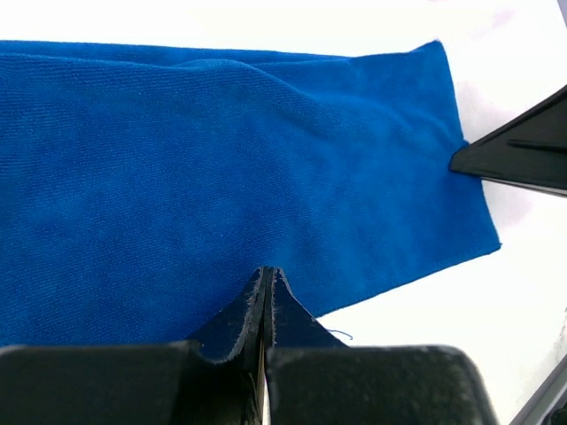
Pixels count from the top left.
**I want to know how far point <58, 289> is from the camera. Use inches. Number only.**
5.1

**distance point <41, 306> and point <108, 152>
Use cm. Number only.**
6.5

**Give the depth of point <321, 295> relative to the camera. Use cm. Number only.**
18.6

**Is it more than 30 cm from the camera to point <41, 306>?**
Nope

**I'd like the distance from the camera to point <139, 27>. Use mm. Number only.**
174

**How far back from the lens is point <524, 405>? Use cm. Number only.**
26.6

